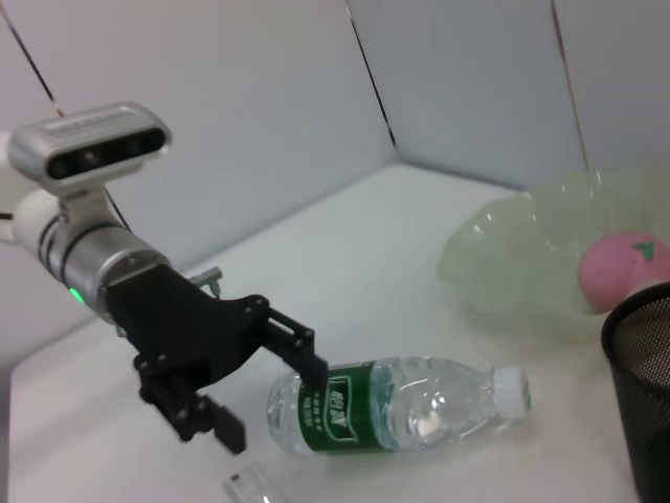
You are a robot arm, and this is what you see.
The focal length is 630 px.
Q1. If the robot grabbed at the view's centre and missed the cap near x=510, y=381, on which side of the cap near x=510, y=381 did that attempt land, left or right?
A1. left

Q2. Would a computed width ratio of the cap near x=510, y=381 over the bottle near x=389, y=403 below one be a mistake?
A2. no

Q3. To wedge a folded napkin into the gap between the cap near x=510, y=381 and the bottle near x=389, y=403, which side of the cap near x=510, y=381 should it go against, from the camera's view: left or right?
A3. left

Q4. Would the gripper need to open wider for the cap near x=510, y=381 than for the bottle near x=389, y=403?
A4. no

